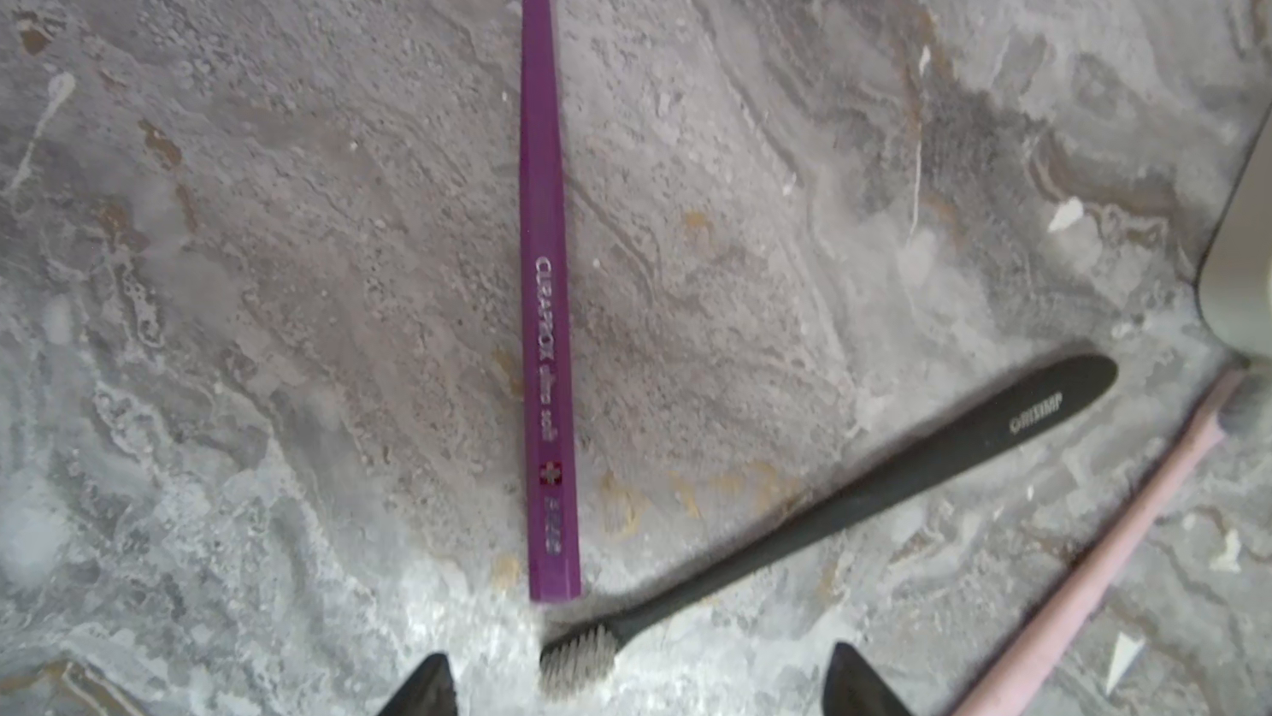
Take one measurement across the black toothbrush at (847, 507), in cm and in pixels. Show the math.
Real size ≈ 18.4 cm
Edge pixels: (541, 678), (1112, 361)
Size in the image = √((1112 - 541)² + (678 - 361)²) = 653 px
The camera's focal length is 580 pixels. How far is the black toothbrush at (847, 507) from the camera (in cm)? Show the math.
Distance from the camera = focal length × real size / size in the image = 580 × 18.4 / 653 = 16.3 cm
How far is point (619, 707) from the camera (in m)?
0.158
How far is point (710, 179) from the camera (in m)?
0.156
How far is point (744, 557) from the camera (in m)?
0.157
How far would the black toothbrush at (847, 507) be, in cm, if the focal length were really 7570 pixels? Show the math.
Distance from the camera = focal length × real size / size in the image = 7570 × 18.4 / 653 = 213.3 cm
